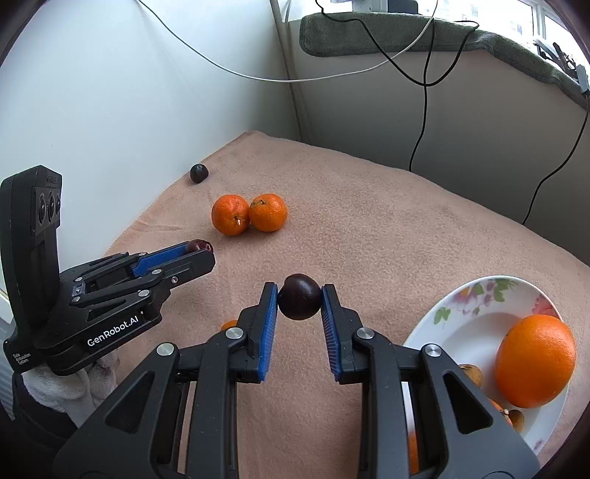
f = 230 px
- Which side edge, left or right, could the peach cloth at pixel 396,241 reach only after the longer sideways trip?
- left
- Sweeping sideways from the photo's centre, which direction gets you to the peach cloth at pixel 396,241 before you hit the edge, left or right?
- right
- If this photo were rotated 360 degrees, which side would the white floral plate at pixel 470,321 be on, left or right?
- right
